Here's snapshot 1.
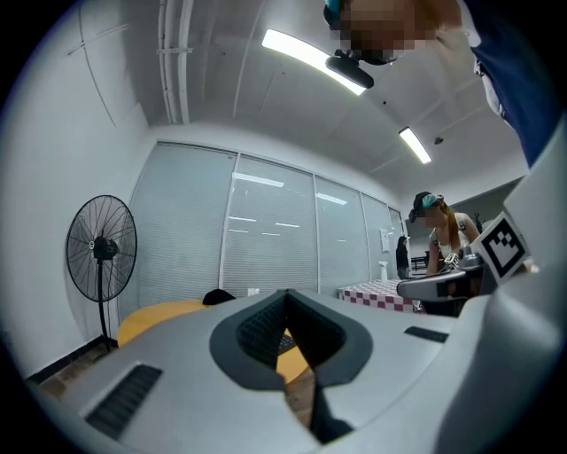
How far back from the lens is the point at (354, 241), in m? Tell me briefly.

I'd say 1.96 m.

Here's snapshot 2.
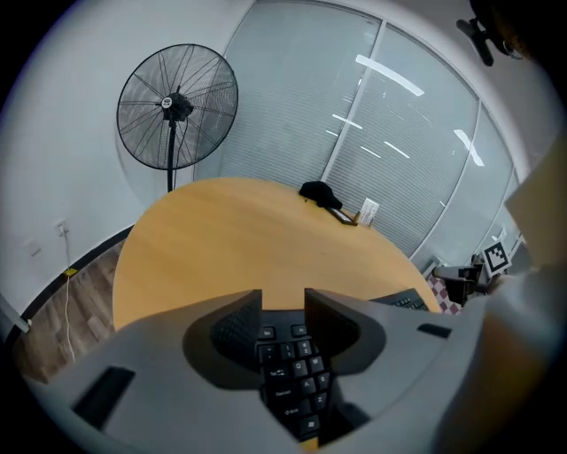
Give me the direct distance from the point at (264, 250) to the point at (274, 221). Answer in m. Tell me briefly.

About 0.13 m, straight-line.

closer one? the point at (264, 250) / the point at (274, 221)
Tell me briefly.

That's the point at (264, 250).

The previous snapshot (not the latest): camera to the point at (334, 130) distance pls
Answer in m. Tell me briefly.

About 2.20 m from the camera.

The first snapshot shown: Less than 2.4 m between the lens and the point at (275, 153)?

Yes.

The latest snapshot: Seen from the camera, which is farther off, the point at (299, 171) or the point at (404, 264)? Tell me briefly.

Looks like the point at (299, 171).

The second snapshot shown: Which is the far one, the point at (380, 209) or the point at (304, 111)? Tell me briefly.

The point at (380, 209) is the farther one.

